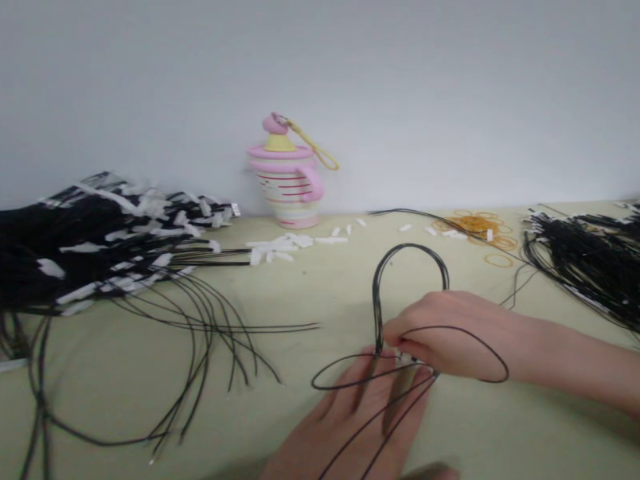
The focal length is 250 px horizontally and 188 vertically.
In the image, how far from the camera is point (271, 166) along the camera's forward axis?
42.3 cm

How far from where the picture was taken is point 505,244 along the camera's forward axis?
0.374m

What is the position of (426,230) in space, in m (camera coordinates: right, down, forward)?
(0.196, -0.025, 0.446)

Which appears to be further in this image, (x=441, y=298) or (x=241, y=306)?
(x=241, y=306)

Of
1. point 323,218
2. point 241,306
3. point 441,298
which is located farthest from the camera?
point 323,218

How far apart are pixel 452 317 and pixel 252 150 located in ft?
1.370

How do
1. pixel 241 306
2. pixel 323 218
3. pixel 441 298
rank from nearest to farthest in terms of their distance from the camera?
pixel 441 298, pixel 241 306, pixel 323 218

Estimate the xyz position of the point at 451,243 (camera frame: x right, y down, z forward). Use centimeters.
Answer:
(22.1, 0.7, 39.5)

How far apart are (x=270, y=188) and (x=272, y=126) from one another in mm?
114

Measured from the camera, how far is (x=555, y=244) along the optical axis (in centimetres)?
34.5

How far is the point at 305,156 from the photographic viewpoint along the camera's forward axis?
42.5cm

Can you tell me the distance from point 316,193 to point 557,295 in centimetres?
38.8

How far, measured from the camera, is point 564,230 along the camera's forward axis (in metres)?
0.382

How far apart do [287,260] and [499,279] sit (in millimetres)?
307

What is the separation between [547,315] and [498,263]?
0.420 ft

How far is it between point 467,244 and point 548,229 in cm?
20.0

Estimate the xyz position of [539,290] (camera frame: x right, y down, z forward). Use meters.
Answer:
(0.282, 0.089, 0.258)

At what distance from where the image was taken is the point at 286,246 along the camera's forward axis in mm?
435

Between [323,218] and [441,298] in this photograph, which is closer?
[441,298]

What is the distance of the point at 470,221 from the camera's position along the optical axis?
0.467 meters

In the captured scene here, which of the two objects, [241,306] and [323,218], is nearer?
[241,306]

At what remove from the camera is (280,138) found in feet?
1.371

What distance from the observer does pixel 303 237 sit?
0.455m
